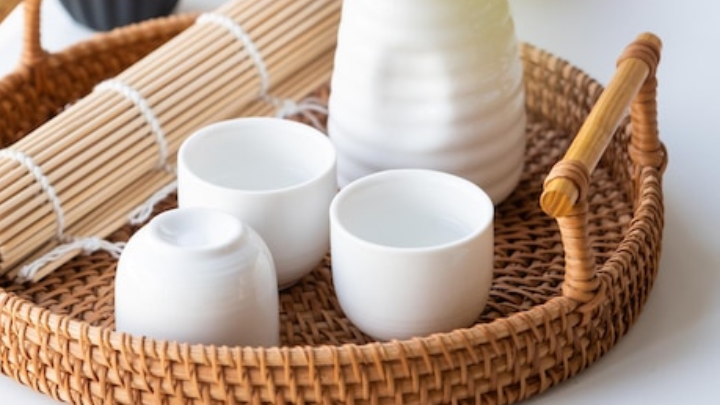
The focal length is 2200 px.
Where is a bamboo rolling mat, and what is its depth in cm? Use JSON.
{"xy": [148, 121], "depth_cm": 81.4}
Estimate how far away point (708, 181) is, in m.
0.825
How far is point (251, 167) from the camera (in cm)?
77.3
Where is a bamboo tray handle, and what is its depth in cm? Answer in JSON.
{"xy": [590, 153], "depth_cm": 69.8}
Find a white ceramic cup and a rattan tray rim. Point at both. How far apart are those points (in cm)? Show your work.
White ceramic cup: pixel (411, 251), depth ≈ 68.5 cm
Rattan tray rim: pixel (200, 355), depth ≈ 66.8 cm
Difference in the image plane ≈ 7.2 cm
Depth difference = 68.5 − 66.8 = 1.7 cm
Distance = √(difference in the image plane² + depth difference²) = √(7.2² + 1.7²) = 7.4 cm
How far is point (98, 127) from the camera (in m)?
0.803
